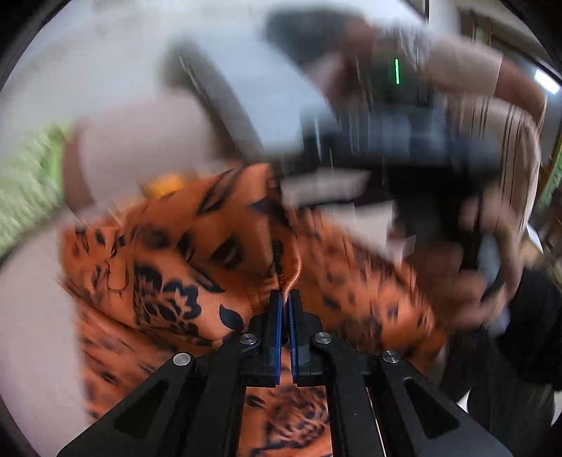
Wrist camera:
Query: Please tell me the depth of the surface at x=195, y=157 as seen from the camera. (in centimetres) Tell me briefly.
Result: The depth is 48.4cm.
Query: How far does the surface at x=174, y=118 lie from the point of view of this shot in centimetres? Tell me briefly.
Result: Looks like 48.4cm.
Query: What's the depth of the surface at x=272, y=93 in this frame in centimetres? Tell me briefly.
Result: About 49.4cm from the camera.
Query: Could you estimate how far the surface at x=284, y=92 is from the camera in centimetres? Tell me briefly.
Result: 50.4cm from the camera.
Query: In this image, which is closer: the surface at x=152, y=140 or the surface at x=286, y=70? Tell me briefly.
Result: Going with the surface at x=152, y=140.
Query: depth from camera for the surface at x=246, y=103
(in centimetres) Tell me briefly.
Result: The depth is 47.1cm.
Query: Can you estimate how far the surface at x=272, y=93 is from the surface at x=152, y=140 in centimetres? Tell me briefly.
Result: About 33.8cm, straight-line.
